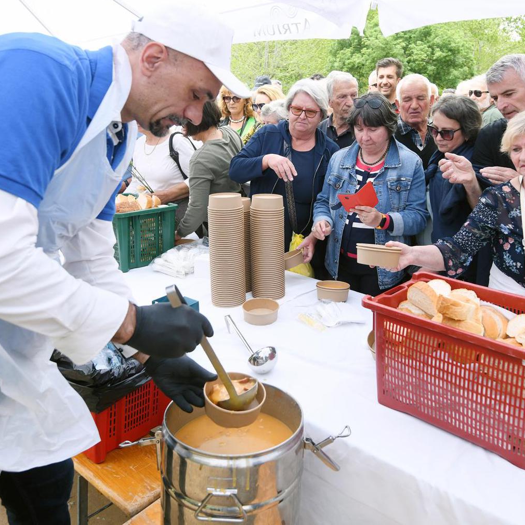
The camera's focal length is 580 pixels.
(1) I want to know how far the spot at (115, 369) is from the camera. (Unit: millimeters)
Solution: 1505
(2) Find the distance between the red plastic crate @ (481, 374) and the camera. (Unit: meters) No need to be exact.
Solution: 1.28
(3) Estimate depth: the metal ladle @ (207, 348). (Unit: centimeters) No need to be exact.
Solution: 127
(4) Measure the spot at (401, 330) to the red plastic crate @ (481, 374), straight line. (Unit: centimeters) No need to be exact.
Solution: 22
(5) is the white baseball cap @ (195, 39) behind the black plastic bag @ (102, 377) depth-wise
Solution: Nope
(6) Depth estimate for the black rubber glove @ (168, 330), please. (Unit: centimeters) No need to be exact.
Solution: 121
